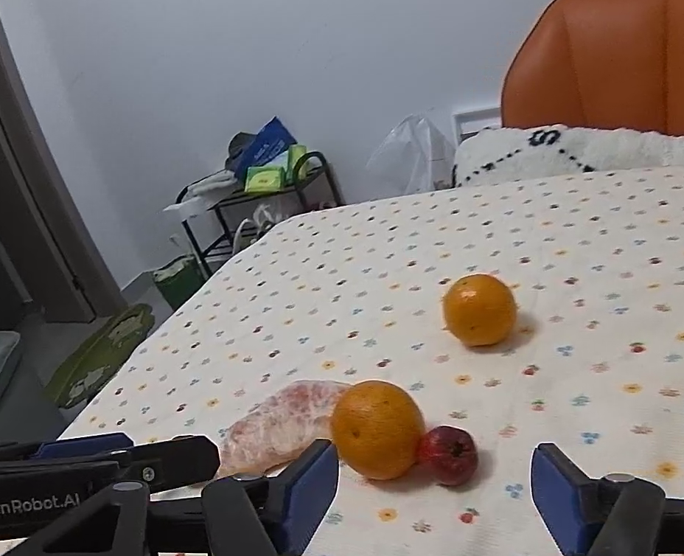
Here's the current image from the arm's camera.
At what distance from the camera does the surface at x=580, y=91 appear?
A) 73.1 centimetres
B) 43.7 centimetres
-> A)
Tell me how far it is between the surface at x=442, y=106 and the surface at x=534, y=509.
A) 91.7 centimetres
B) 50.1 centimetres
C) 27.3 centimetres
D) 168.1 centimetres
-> D)
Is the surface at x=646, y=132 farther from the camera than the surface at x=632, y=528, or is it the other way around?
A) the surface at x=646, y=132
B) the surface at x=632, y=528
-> A)
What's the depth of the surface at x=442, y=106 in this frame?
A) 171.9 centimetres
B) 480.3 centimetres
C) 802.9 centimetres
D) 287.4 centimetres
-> A)
